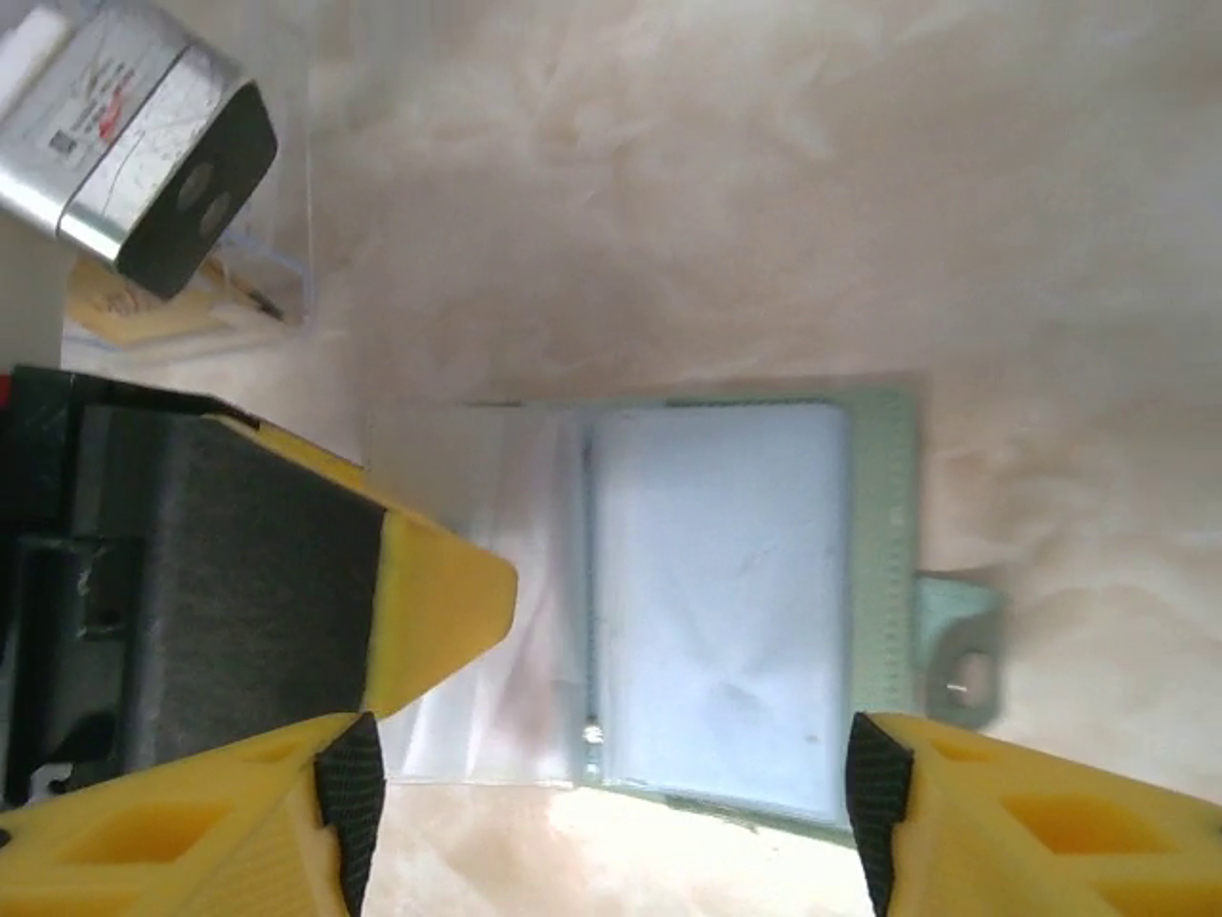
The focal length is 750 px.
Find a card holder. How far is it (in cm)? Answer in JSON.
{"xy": [722, 597], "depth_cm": 17.9}
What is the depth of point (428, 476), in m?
0.218
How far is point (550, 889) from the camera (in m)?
0.210
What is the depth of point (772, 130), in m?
0.181
